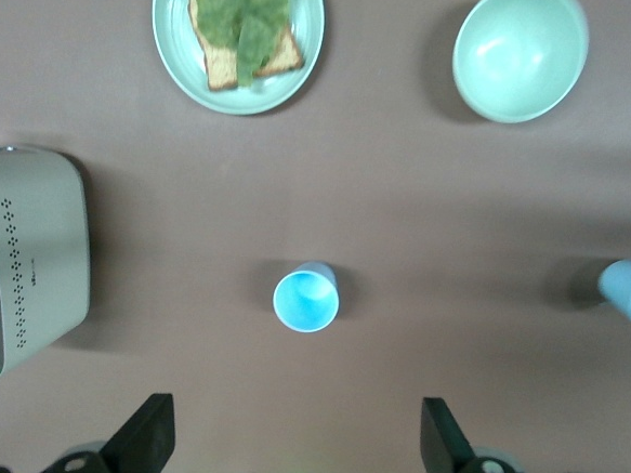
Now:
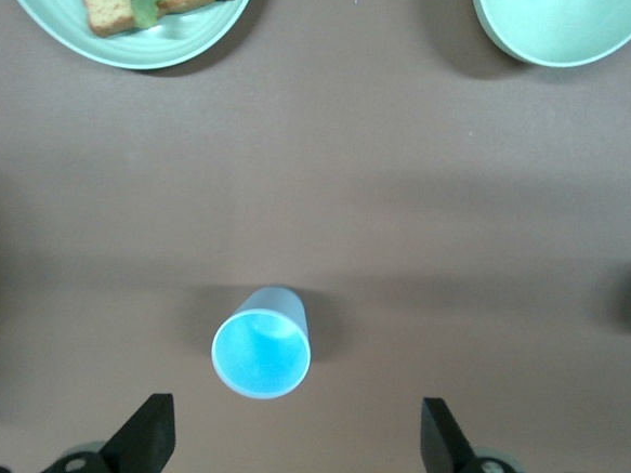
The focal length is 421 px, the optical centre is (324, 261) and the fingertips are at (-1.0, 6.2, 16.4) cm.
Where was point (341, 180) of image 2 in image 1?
[365, 190]
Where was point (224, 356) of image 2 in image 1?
[280, 302]
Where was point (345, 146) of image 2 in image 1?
[368, 167]
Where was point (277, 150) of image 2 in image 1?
[322, 168]
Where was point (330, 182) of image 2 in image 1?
[357, 191]
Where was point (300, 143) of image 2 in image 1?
[337, 164]
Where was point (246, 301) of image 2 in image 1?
[296, 268]
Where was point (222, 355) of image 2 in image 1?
[279, 301]
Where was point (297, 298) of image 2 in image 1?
[330, 270]
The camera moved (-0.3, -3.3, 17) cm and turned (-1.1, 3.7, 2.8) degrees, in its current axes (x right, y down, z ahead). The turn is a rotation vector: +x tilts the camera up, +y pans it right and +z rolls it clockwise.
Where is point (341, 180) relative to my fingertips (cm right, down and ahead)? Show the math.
In image 1: (365, 190)
Lens distortion: small
Corrected for the turn = (365, 190) rotated by (1.1, -3.7, -2.8) degrees = (334, 181)
Parallax in x = 334 - 341 = -7 px, too small to triangulate
Depth ~ 37.3 cm
Right of the camera = (x - centre x) * depth / focal length = (341 - 324) * 37.3 / 421 = 1.5 cm
Down from the camera = (y - centre y) * depth / focal length = (180 - 261) * 37.3 / 421 = -7.2 cm
From the fingertips = (right, down, depth) - fingertips = (1.5, -7.2, 37.3) - (-1.0, 6.2, 16.4) = (2.5, -13.4, 20.9) cm
If I closed now, would that point be between the fingertips? no
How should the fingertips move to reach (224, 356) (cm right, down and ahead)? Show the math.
In image 1: (280, 302)
Lens distortion: small
Corrected for the turn = (280, 302) rotated by (1.1, -3.7, -2.8) degrees = (254, 297)
Parallax in y = 297 - 356 = -59 px
Pixels from centre = 297 - 261 = 36 px
Depth = (focal length * move down - pixels from centre * move ahead) / parallax = (421 * (-3.3) - 36 * 17) / (-59) = (-1389.3 - 612) / (-59) = -2001.3 / (-59) = 33.9 cm
Right of the camera = (x - centre x) * depth / focal length = (224 - 324) * 33.9 / 421 = -8.1 cm
Down from the camera = (y - centre y) * depth / focal length = (356 - 261) * 33.9 / 421 = 7.6 cm
From the fingertips = (right, down, depth) - fingertips = (-8.1, 7.6, 33.9) - (-1.0, 6.2, 16.4) = (-7.1, 1.4, 17.5) cm
If I closed now, would that point be between the fingertips? no
